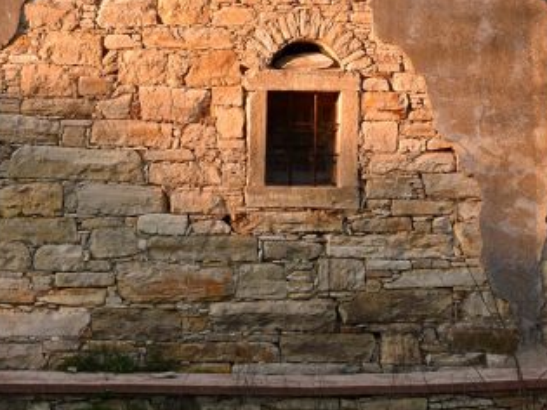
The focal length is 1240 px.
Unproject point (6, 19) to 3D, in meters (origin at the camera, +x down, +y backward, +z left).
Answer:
(-1.26, -8.32, 1.81)

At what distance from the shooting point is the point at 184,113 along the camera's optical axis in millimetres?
8517

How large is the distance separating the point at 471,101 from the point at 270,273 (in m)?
1.79

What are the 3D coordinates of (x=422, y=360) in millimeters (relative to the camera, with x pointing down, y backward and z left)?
(1021, -8715, -960)

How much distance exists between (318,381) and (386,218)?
1.23 metres

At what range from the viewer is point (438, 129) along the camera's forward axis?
8.74 meters

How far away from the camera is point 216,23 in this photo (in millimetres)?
8556

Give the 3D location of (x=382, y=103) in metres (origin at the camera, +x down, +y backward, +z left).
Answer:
(-0.69, -8.68, -0.72)

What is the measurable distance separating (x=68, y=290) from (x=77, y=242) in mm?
333

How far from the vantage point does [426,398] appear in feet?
27.6

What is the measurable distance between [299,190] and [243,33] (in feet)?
3.70

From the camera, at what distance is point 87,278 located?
841 centimetres

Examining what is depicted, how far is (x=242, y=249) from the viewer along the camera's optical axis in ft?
28.1

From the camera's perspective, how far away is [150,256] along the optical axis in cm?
846

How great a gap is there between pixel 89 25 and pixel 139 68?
0.46 meters

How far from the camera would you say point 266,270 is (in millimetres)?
8593

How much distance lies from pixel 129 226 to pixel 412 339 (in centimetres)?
203

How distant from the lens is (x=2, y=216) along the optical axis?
831 cm
